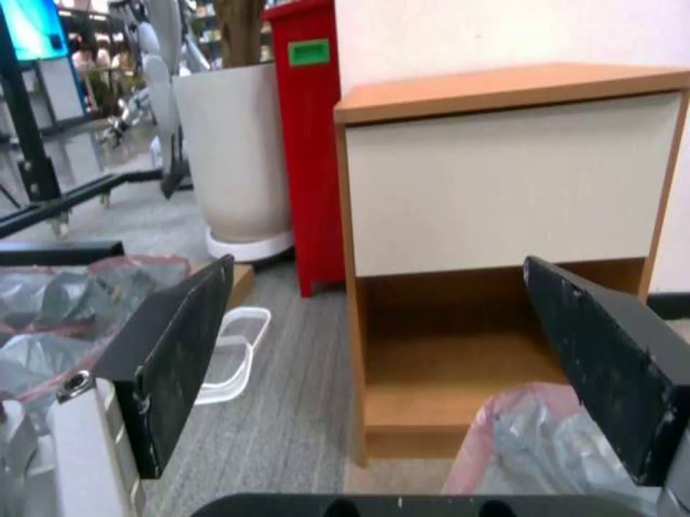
Prompt: please estimate depth for the spot at (443,34)
A: 132.7 centimetres
B: 264.9 centimetres
C: 33.3 centimetres
D: 66.5 centimetres
Response: D

Prompt: From this vantage point, how far off is the spot at (366,121)?
A: 86.3 centimetres
B: 387.2 centimetres
C: 40.7 centimetres
D: 182.8 centimetres
Response: C

Prompt: In terms of depth, which comes first from the camera: the spot at (511,229) or the spot at (650,44)?
A: the spot at (511,229)
B: the spot at (650,44)
Response: A

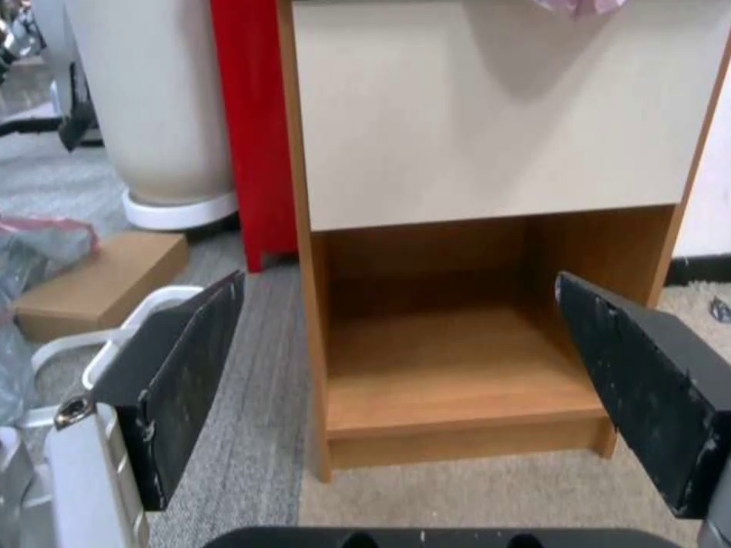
Prompt: please estimate depth for the spot at (625,165)
A: 34.8 centimetres
B: 142.0 centimetres
C: 70.3 centimetres
Response: A

Prompt: From this vantage point, how far off is the spot at (97,312)?
A: 37.4 centimetres
B: 70.4 centimetres
C: 132.4 centimetres
Response: B

Prompt: In terms of depth, which comes first from the camera: the spot at (199,232) or the spot at (428,391)?
A: the spot at (199,232)
B: the spot at (428,391)
Response: B

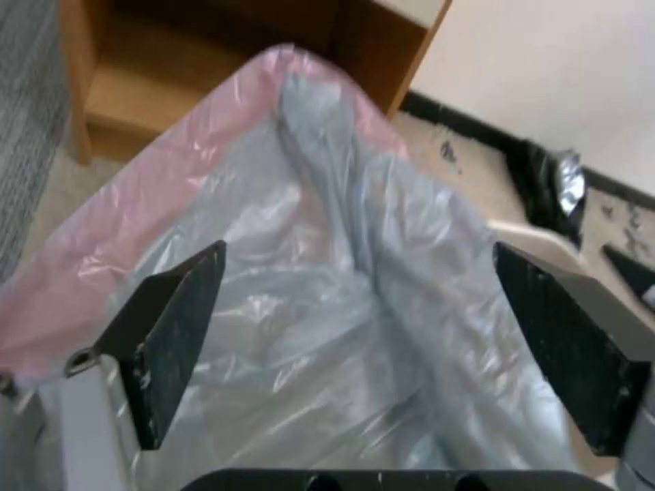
Prompt: please estimate depth for the spot at (474,93)
A: 51.1 centimetres
B: 29.2 centimetres
C: 89.3 centimetres
D: 16.7 centimetres
Response: C

Prompt: From this vantage point, how far off is the spot at (84,71)?
A: 19.5 centimetres
B: 38.9 centimetres
Response: B

Prompt: In terms of depth, which comes first from the camera: the spot at (353,57) or the spot at (319,106)?
A: the spot at (319,106)
B: the spot at (353,57)
Response: A

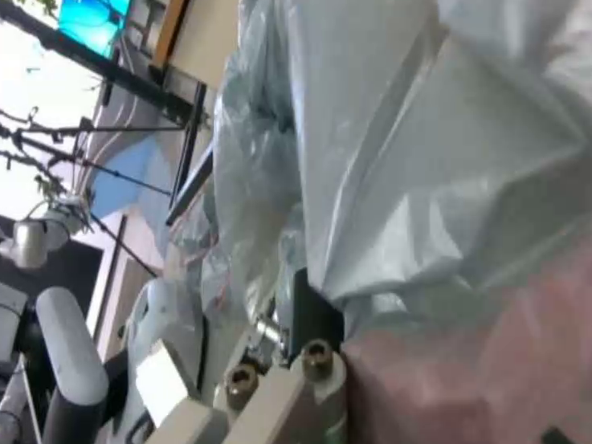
Prompt: please estimate depth for the spot at (173,113)
A: 221.8 centimetres
B: 374.5 centimetres
C: 77.9 centimetres
D: 131.4 centimetres
Response: A

Prompt: From this vantage point, how far off is the spot at (189,350)?
A: 481.1 centimetres
B: 254.4 centimetres
C: 134.5 centimetres
Response: C

Prompt: In terms of depth, which comes first from the camera: the spot at (142,337) or the spot at (68,438)?
A: the spot at (142,337)
B: the spot at (68,438)
Response: B

